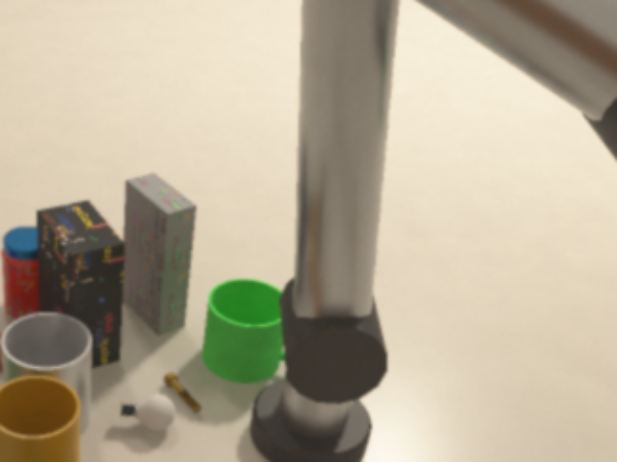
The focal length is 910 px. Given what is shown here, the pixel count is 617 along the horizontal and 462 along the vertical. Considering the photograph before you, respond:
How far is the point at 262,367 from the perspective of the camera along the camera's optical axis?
1.021 m

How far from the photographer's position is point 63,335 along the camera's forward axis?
919 millimetres

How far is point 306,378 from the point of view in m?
0.858

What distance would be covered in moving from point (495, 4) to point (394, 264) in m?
0.644

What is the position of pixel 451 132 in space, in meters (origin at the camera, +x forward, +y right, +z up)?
(1.666, 0.232, 0.162)

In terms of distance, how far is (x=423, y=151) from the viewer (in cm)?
158.9

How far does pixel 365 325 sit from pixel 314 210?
124 millimetres

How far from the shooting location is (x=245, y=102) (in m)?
1.676

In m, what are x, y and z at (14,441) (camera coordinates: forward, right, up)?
(0.761, -0.255, -0.185)

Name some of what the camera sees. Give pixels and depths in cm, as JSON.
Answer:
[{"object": "jar", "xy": [20, 272], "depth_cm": 101.0}, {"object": "mug", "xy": [31, 455], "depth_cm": 76.9}, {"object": "box", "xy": [157, 252], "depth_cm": 102.2}]

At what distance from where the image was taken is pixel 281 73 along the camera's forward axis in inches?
71.12

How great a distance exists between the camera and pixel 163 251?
101.1cm

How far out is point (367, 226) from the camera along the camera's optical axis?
802mm
